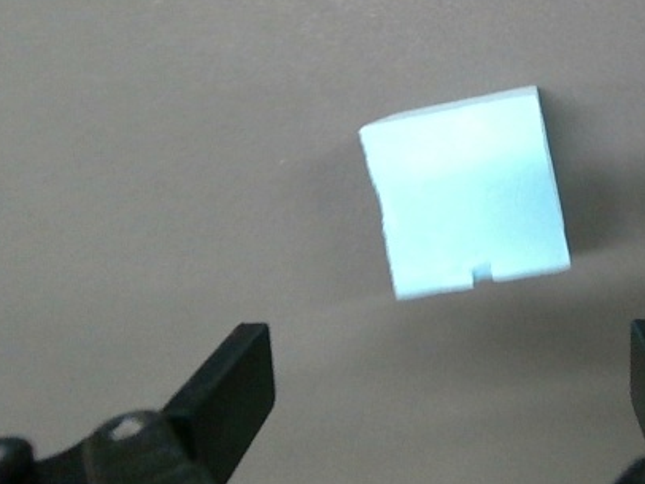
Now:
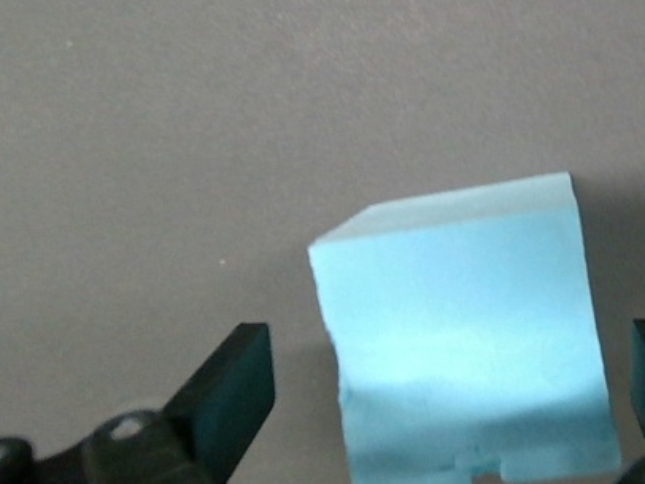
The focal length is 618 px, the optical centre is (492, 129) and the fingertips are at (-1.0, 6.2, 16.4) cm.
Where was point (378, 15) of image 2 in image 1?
out of view
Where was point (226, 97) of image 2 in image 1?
[279, 38]
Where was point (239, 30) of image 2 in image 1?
out of view
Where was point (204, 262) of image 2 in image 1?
[267, 163]
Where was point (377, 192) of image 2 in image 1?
[396, 105]
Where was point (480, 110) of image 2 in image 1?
[470, 42]
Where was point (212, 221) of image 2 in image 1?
[272, 132]
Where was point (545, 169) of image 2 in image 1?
[519, 84]
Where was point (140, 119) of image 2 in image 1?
[214, 57]
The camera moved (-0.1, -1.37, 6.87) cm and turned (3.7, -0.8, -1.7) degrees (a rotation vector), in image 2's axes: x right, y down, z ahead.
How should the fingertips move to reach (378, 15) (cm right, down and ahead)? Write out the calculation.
Match in image 1: out of view, so can't triangulate
Depth by eye: about 19.1 cm
Right of the camera = (x - centre x) * depth / focal length = (378 - 492) * 19.1 / 618 = -3.5 cm
Down from the camera = (y - centre y) * depth / focal length = (15 - 129) * 19.1 / 618 = -3.5 cm
From the fingertips = (right, down, depth) - fingertips = (-3.5, -3.5, 19.1) - (-1.0, 6.2, 16.4) = (-2.5, -9.7, 2.7) cm
Would closing now pinch that exact spot? no
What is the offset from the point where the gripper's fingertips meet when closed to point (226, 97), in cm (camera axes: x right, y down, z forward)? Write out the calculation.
Match in image 1: (279, 38)
Lens distortion: small
With the camera's turn undone = (279, 38) rotated by (-3.7, 0.8, 1.7) degrees = (292, 73)
Parallax in x = 292 - 226 = 66 px
Pixels from centre = 292 - 492 = -200 px
Depth = (focal length * move right - pixels from centre * move ahead) / parallax = (618 * (-0.1) - (-200) * 6.87) / 66 = (-61.8 - (-1374)) / 66 = 1312.2 / 66 = 19.9 cm
Right of the camera = (x - centre x) * depth / focal length = (226 - 492) * 19.9 / 618 = -8.6 cm
Down from the camera = (y - centre y) * depth / focal length = (97 - 129) * 19.9 / 618 = -1.0 cm
From the fingertips = (right, down, depth) - fingertips = (-8.6, -1.0, 19.9) - (-1.0, 6.2, 16.4) = (-7.6, -7.2, 3.5) cm
Would closing now pinch that exact spot? no
